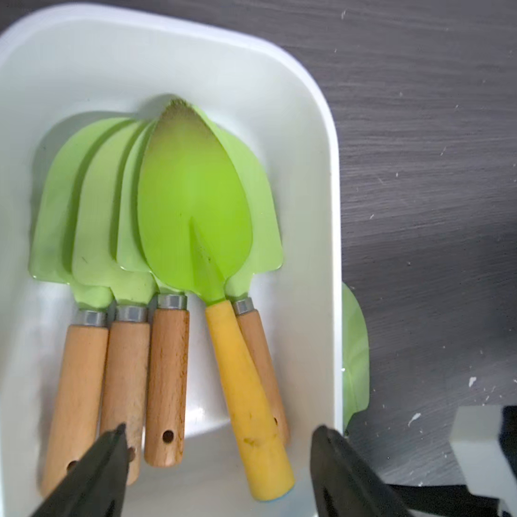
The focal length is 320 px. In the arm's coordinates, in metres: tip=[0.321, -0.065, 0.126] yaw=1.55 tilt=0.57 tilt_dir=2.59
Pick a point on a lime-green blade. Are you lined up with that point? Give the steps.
Lime-green blade: at (97, 271)
Spot straight below the gripper: (168, 375)
Gap right in the picture ~ -0.037 m
Gap up in the picture ~ 0.052 m
Picture right, in the arm's axes = (cos(yaw), sin(yaw)) = (cos(1.55), sin(1.55)) = (0.021, 1.000)
Picture up, in the arm's axes = (-sin(yaw), cos(yaw)) = (-1.000, 0.021)
Move = gap right * picture right + gap up * picture up = -0.037 * (0.021, 1.000) + 0.052 * (-1.000, 0.021) = (-0.053, -0.036) m
Target = tip + move = (0.321, -0.065) + (-0.053, -0.036) = (0.268, -0.101) m
Distance to move = sqrt((-0.053)**2 + (-0.036)**2) = 0.064 m
Lined up (within 0.02 m)? 0.064 >= 0.02, so no
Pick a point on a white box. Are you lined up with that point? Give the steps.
White box: at (81, 61)
Spot straight below the gripper: (168, 375)
Gap right in the picture ~ -0.043 m
Gap up in the picture ~ 0.135 m
Picture right, in the arm's axes = (cos(yaw), sin(yaw)) = (cos(1.55), sin(1.55)) = (0.021, 1.000)
Picture up, in the arm's axes = (-sin(yaw), cos(yaw)) = (-1.000, 0.021)
Move = gap right * picture right + gap up * picture up = -0.043 * (0.021, 1.000) + 0.135 * (-1.000, 0.021) = (-0.136, -0.040) m
Target = tip + move = (0.321, -0.065) + (-0.136, -0.040) = (0.185, -0.105) m
Distance to move = sqrt((-0.136)**2 + (-0.040)**2) = 0.142 m
Lined up (within 0.02 m)? 0.142 >= 0.02, so no
